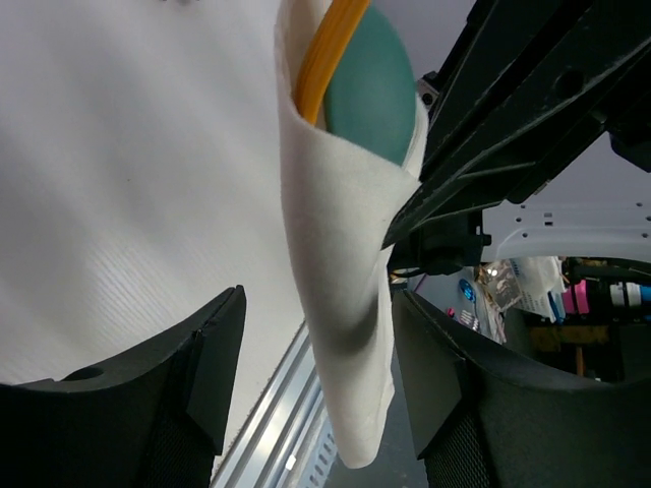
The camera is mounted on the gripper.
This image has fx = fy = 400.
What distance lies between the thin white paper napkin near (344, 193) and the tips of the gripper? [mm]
The fingertips are 62 mm from the thin white paper napkin near (344, 193).
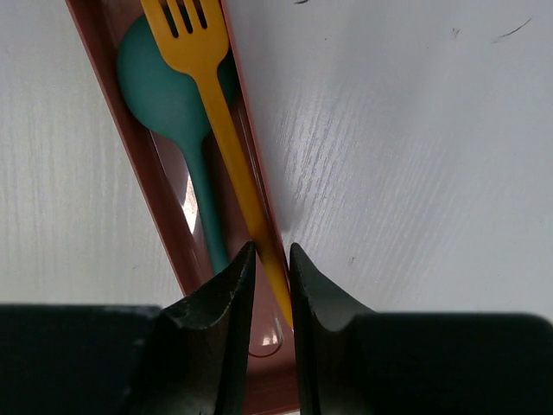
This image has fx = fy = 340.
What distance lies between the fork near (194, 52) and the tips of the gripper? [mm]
The fingertips are 83 mm from the fork near (194, 52).
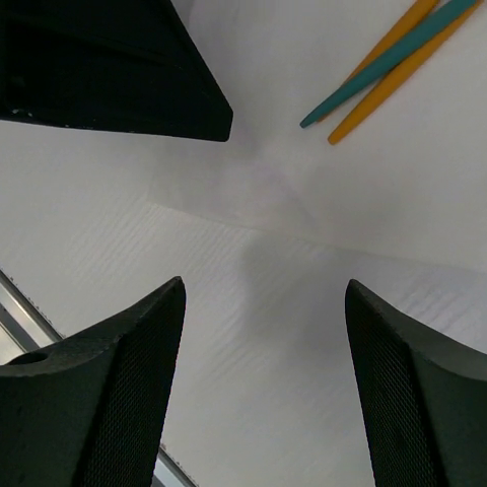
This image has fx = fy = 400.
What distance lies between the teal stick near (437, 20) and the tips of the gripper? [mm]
The fingertips are 152 mm from the teal stick near (437, 20).
